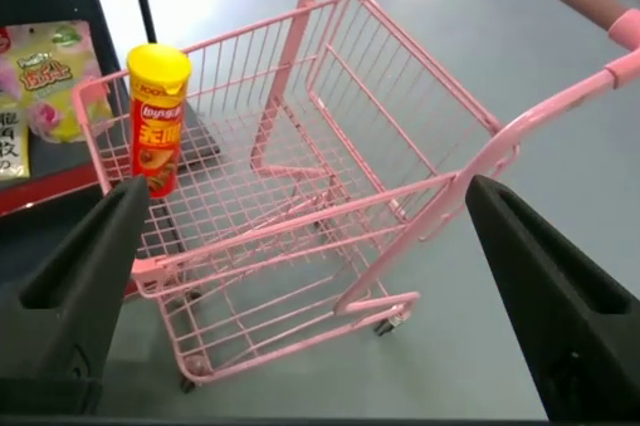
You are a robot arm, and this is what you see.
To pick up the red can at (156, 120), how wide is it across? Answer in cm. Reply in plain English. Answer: The red can at (156, 120) is approximately 6.0 cm in width.
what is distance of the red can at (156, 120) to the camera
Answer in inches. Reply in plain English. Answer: The camera is separated from the red can at (156, 120) by 19.1 in.
